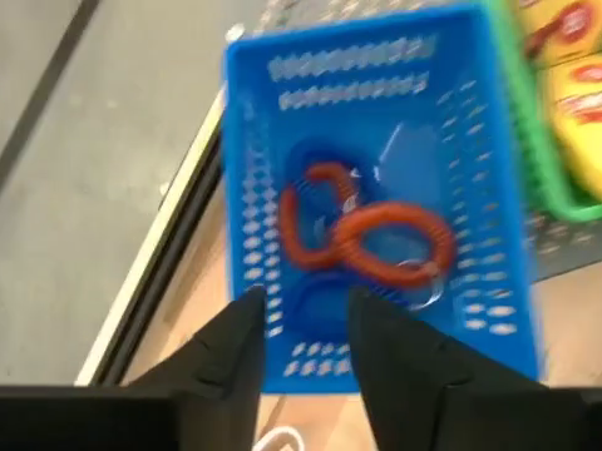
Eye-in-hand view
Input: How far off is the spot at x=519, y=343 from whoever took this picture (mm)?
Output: about 148 mm
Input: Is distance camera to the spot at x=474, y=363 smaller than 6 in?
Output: yes
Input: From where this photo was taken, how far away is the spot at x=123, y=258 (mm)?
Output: about 1212 mm
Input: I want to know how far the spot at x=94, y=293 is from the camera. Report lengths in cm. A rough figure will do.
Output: about 121 cm
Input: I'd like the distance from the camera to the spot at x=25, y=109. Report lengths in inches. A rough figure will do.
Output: about 54 in
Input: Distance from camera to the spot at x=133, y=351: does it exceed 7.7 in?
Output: yes
